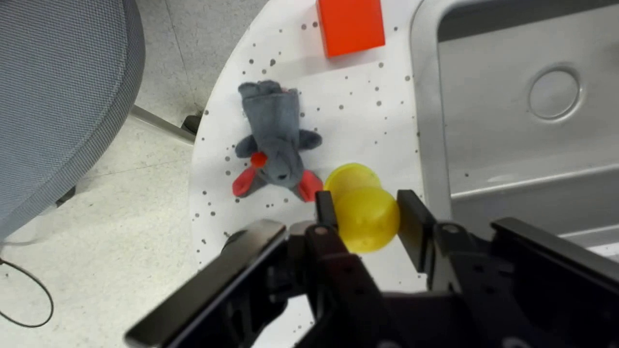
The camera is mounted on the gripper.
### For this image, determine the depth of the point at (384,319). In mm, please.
around 76 mm

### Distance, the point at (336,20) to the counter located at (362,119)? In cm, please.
around 6.3 cm

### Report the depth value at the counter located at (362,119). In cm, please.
around 21.4 cm

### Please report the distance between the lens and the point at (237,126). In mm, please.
around 215 mm

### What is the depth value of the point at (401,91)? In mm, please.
around 208 mm

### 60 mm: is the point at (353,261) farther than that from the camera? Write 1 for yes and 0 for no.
1

